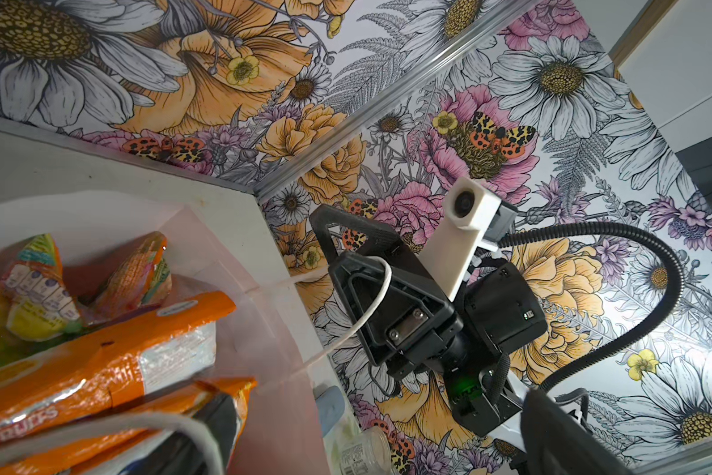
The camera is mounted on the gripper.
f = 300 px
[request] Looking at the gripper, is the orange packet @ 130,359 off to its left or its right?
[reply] Left
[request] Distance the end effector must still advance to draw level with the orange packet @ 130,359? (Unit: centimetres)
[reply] 4.1 cm
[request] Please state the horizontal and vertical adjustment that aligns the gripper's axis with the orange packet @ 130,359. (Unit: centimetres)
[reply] Left: 11.4 cm and down: 2.1 cm
